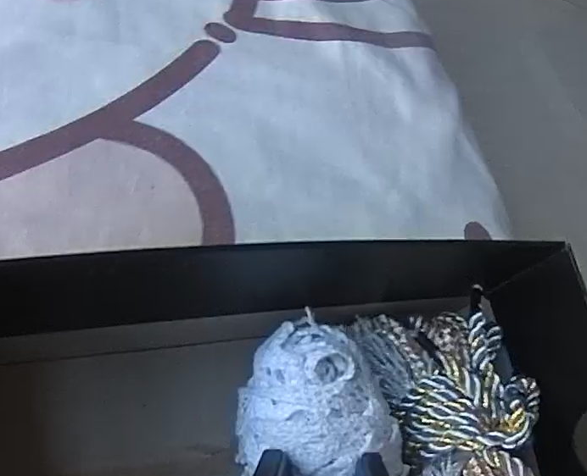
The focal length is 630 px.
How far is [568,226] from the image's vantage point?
23.75 inches

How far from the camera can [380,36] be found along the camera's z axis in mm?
317

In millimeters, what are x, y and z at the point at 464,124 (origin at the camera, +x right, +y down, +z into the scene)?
(87, -60, 316)

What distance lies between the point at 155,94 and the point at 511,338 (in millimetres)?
162

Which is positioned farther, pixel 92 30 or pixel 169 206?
pixel 92 30

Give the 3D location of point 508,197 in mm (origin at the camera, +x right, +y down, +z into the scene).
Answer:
(203, -42, 578)

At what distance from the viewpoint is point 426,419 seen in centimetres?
18.4

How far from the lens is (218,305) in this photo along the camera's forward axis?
169mm

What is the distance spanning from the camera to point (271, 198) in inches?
9.39

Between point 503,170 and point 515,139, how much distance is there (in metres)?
0.058

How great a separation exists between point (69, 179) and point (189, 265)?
8.8 centimetres

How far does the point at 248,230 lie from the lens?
0.228 m

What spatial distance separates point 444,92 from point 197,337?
0.201 meters

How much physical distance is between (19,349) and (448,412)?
0.127 m

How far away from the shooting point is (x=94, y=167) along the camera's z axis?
214 mm

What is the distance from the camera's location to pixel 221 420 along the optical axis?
0.188 metres

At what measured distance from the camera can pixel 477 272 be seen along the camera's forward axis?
7.95 inches

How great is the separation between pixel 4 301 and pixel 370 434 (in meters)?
0.086

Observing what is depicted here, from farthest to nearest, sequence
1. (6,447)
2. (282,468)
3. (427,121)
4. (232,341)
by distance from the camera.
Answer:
(427,121) → (232,341) → (6,447) → (282,468)

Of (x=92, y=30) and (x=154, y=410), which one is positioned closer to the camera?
(x=154, y=410)

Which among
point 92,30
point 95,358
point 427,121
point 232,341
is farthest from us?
point 427,121

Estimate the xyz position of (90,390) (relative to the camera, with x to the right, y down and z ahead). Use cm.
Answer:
(-6.0, 4.3, 17.6)
